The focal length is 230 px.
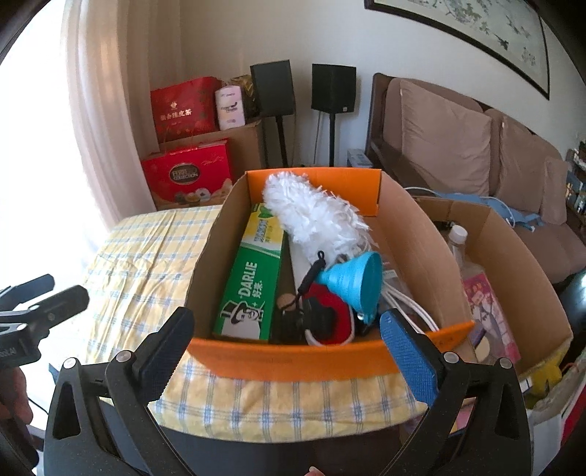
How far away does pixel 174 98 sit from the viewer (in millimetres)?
580

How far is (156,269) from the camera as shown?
32.6 centimetres

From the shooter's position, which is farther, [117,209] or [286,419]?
[117,209]

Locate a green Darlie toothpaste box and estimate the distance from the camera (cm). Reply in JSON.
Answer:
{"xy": [253, 286], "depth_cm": 24.0}

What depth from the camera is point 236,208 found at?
1.064 feet

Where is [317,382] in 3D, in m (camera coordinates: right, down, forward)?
(0.028, 0.140, 0.191)

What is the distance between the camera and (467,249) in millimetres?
402

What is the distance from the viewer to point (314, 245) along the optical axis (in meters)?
0.257

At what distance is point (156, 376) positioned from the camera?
0.196 feet

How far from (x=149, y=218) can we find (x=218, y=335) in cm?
38.2

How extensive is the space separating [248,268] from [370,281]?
13.6 centimetres

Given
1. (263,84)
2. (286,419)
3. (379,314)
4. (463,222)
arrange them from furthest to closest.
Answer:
1. (263,84)
2. (463,222)
3. (379,314)
4. (286,419)

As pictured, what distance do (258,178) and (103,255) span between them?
1.211 ft

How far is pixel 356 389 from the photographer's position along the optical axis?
18.2 cm

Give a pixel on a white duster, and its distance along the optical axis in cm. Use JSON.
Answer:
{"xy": [315, 216], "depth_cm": 26.6}

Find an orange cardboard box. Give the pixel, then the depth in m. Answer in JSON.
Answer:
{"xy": [293, 361], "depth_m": 0.147}

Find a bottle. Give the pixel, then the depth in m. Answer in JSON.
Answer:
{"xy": [458, 238], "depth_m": 0.276}

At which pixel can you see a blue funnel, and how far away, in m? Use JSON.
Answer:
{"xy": [357, 280], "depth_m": 0.197}

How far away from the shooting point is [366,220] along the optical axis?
393 mm

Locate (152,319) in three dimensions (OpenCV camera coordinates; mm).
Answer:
(-184, 105, 253)

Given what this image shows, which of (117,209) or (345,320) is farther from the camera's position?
(117,209)

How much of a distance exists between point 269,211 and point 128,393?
0.312 m
